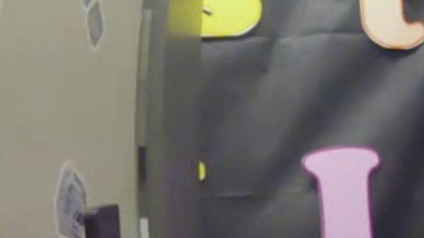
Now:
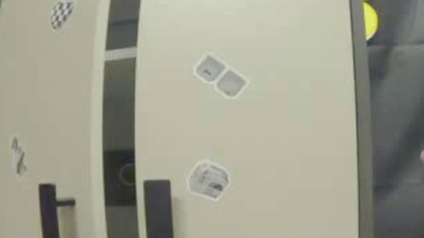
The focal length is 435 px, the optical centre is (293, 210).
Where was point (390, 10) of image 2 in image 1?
out of view
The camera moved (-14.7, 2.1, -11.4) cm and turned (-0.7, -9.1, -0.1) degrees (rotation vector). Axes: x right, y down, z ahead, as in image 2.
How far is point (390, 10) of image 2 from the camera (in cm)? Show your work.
In image 1: out of view, so can't triangulate
Estimated depth ≈ 101.9 cm
